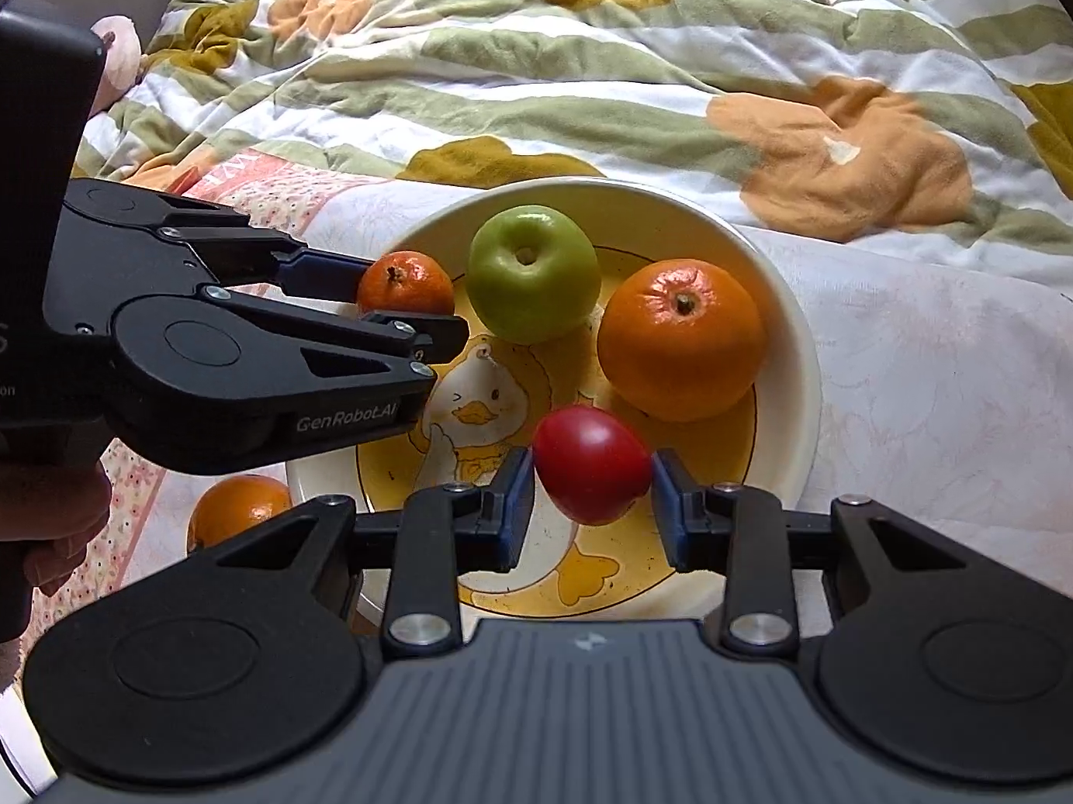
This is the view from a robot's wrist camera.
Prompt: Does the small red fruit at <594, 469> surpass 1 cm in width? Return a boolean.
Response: True

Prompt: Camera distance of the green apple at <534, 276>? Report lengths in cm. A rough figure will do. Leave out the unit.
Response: 20

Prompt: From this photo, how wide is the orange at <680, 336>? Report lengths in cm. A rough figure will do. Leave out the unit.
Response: 6

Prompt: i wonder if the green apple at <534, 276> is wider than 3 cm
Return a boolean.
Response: True

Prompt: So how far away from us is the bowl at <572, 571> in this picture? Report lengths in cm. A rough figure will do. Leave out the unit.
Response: 19

